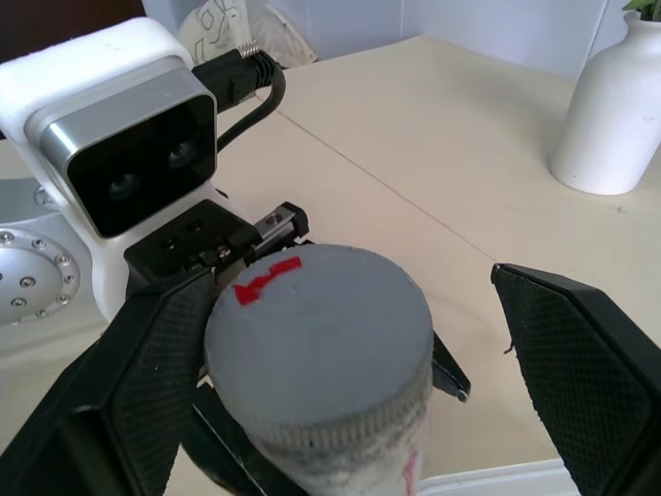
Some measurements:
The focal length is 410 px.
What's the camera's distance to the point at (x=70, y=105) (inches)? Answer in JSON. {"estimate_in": 3.8}
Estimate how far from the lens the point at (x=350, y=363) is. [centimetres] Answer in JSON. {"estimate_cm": 7.5}
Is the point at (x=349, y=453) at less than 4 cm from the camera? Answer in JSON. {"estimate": false}
